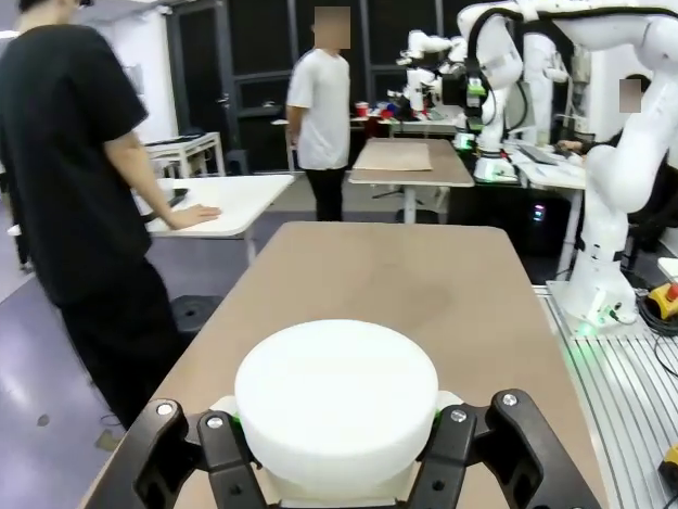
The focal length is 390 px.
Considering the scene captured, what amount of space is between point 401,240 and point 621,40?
0.686 meters

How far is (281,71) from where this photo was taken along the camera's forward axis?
4528 mm

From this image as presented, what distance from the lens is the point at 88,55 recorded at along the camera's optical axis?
657 millimetres

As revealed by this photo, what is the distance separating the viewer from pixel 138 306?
1.000 m

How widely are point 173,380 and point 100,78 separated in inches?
26.20

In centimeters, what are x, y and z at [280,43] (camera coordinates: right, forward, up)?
(-72.2, 435.2, 260.6)

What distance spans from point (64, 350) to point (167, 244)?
4.914 feet

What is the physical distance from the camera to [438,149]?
7.878ft

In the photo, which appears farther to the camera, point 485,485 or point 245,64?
point 245,64

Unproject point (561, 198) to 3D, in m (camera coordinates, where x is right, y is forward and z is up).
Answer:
(1.627, 2.542, 0.417)

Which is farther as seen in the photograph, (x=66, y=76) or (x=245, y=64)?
(x=245, y=64)

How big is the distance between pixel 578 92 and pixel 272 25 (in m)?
3.774

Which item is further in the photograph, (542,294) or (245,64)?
(245,64)

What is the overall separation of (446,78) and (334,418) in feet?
2.319

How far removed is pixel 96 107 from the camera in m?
0.722

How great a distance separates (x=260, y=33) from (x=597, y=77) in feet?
13.165

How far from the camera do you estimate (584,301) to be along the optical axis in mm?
780

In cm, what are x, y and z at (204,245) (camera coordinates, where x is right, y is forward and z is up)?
(-113.0, 317.4, 7.5)

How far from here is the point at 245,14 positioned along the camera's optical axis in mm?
4231

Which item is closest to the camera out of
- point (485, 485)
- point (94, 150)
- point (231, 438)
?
point (231, 438)

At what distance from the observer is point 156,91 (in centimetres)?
463.2

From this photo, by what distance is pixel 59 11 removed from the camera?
0.657 metres

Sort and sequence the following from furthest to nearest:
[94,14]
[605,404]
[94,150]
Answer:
[94,14], [94,150], [605,404]
